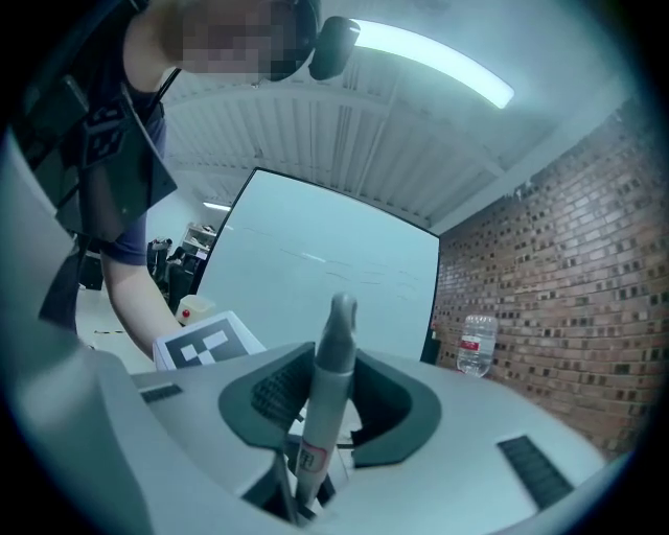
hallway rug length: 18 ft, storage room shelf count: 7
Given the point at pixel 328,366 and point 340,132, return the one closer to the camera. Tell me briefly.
The point at pixel 328,366, I think.

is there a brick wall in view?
yes, on the right

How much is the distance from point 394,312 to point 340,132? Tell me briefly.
My estimate is 189.3 centimeters.

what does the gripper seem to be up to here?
holding a marker-like object, maybe to write on the board

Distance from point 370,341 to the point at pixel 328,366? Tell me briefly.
They're about 70.3 centimeters apart.

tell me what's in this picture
a gripper holds a slim grey marker-like object in front of a big white board, with a person on the left, a brick wall and a clear plastic bottle on the right.

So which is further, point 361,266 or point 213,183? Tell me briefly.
Point 213,183 is more distant.

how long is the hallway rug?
the hallway rug is 18 ft long.

